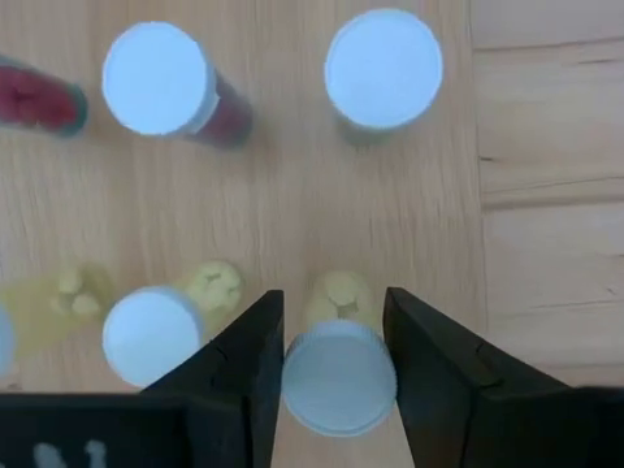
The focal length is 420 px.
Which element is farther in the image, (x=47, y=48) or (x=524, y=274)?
(x=524, y=274)

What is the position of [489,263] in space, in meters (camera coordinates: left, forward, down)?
(-0.084, 0.204, 0.014)

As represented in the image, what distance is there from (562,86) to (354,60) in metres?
0.145

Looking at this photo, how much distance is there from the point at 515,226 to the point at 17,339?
0.202m

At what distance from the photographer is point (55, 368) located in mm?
177

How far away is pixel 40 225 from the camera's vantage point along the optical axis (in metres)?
0.176

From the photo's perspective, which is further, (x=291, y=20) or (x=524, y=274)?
(x=524, y=274)

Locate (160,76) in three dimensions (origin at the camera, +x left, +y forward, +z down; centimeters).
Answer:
(3.5, 9.6, -3.7)

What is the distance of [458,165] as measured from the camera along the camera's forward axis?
0.155 metres

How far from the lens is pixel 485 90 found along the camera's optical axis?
0.642 feet

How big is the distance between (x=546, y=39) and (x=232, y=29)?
139 mm

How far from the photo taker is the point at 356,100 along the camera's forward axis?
95mm

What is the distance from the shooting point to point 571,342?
206 mm

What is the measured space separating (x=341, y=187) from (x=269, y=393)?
3.67 inches

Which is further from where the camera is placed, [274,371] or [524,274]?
[524,274]

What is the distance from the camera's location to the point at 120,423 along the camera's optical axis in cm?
3.4

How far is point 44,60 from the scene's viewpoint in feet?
0.550
